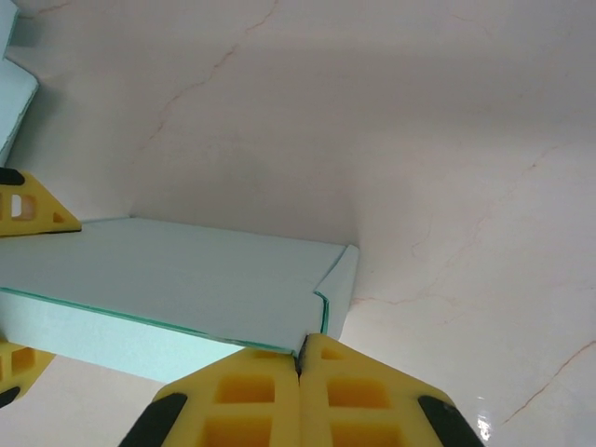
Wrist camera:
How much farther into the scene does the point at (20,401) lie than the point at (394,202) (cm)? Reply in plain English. Approximately 7.5 cm.
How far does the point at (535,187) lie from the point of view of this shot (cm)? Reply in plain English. I'd say 18.6 cm.
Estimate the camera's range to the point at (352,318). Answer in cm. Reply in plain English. About 21.3 cm.
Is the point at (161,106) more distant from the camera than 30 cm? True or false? false
